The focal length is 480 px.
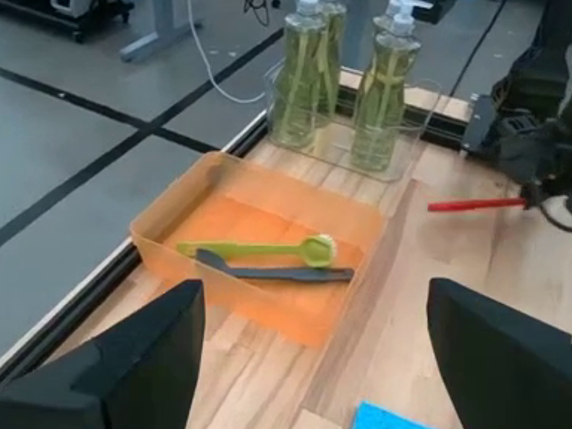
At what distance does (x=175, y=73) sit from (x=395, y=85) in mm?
2236

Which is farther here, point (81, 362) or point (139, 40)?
point (139, 40)

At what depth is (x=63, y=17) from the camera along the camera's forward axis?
9.230ft

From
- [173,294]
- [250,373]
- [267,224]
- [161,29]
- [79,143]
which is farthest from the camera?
[161,29]

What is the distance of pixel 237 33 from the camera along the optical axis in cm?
314.7

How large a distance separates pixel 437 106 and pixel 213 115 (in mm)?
1658

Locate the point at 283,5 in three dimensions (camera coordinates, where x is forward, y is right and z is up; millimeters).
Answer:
(3527, -20, 1527)

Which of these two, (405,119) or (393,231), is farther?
(405,119)

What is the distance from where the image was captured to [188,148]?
7.184 feet

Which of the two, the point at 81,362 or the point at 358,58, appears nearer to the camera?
the point at 81,362

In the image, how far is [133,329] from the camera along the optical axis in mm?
78

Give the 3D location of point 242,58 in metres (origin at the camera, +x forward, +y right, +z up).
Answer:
(2.894, -0.266, 0.933)

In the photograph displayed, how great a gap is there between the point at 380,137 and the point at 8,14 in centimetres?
327.2

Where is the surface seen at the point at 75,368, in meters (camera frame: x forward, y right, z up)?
(0.065, -0.029, -0.021)

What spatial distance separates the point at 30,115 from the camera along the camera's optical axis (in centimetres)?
227.3

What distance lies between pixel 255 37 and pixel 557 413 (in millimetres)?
3271

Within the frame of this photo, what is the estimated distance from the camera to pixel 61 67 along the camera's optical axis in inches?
103.67

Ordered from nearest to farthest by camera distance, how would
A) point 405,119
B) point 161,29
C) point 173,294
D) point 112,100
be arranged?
point 173,294 < point 405,119 < point 112,100 < point 161,29

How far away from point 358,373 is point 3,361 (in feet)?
1.16

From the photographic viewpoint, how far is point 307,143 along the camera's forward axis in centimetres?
79.3

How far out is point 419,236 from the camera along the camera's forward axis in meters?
0.66

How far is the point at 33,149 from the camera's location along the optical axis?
2085 millimetres

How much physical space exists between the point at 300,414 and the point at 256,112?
213.7 centimetres
